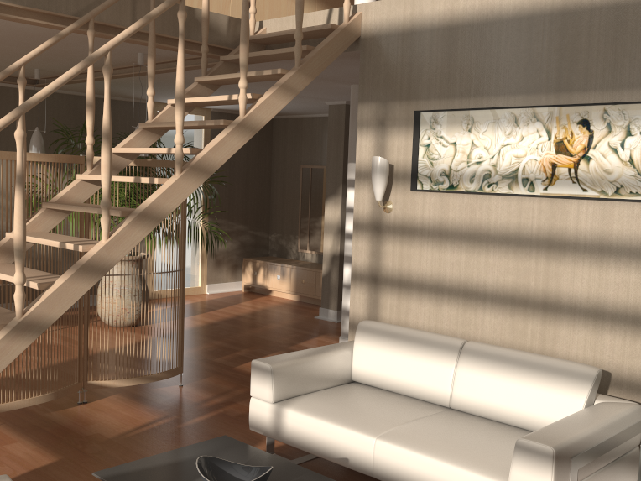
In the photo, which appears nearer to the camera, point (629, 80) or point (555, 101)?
point (629, 80)

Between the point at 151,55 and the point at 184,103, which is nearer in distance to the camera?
the point at 184,103

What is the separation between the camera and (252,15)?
17.7 ft

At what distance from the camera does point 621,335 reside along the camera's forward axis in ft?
12.1

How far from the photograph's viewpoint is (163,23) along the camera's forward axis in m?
5.02

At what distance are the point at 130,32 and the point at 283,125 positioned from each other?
6623 millimetres

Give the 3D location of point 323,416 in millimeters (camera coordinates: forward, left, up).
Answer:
(3683, -15, -873)

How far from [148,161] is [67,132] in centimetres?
281

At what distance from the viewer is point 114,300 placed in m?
7.34

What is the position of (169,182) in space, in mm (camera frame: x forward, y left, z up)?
(3930, 788, 303)

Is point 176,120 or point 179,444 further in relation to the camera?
point 179,444

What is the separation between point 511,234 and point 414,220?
2.24 ft

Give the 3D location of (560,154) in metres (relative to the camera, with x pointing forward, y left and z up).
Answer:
(3.89, -1.27, 0.46)

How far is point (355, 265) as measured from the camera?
4.94 m

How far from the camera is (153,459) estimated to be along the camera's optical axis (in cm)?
328

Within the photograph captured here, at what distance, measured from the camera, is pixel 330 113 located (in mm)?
8163

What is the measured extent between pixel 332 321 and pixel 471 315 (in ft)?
13.0

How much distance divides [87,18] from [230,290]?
5905 mm

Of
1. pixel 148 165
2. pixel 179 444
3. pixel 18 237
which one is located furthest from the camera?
pixel 148 165

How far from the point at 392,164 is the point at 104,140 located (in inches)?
72.3

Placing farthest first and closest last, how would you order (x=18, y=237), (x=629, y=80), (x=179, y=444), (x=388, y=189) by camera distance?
(x=388, y=189), (x=179, y=444), (x=629, y=80), (x=18, y=237)

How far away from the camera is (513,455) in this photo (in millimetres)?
2912

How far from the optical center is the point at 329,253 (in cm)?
824
